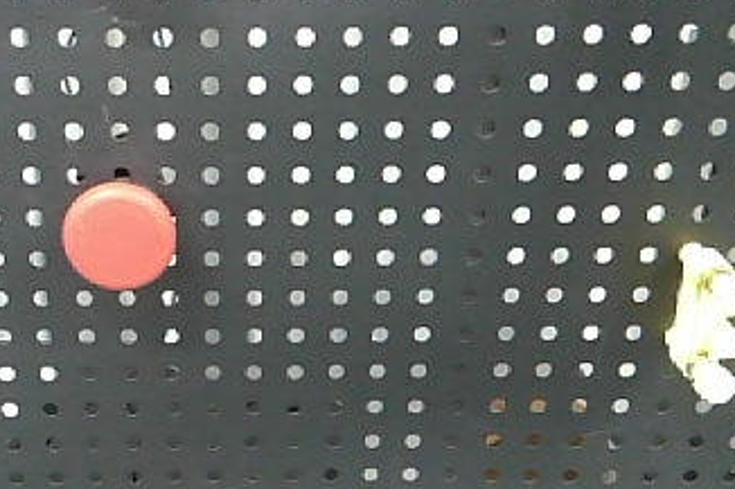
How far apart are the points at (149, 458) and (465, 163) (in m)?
0.166
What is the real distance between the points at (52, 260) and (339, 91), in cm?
11.9
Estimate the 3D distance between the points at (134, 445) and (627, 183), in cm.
20.8
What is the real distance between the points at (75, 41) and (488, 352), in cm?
18.8
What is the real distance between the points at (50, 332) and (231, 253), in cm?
7.4
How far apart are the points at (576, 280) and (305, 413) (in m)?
0.113
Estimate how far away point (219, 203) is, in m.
0.395
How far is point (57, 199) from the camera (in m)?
0.394
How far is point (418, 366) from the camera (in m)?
0.422
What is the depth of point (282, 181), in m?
0.390
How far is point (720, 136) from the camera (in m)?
0.387
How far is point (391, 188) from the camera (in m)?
0.391
